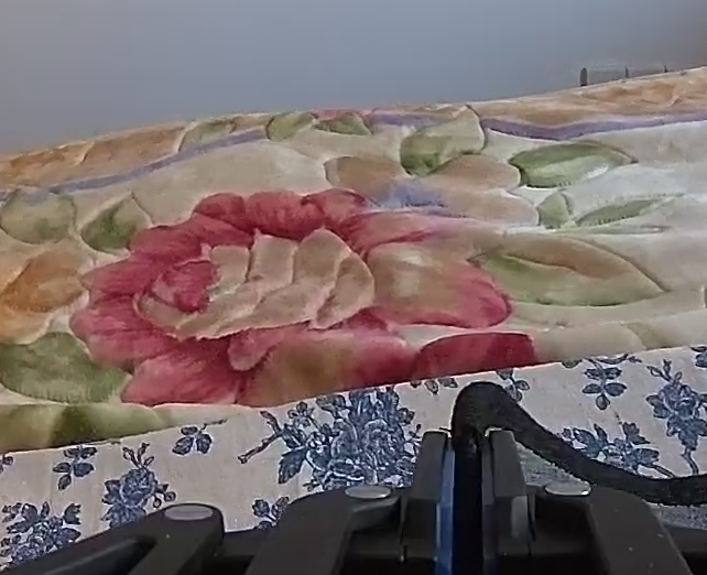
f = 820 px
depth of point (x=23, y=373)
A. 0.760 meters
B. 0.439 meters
B.
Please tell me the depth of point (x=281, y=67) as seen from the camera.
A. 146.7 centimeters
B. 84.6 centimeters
A.
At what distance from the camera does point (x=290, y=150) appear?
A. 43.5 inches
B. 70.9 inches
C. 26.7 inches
C.
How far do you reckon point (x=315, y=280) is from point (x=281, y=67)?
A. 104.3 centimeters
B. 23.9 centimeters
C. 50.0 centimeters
A.
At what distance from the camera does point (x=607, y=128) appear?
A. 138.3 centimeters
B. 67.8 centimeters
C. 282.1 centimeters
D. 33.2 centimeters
B.
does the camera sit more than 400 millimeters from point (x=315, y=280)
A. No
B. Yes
B.
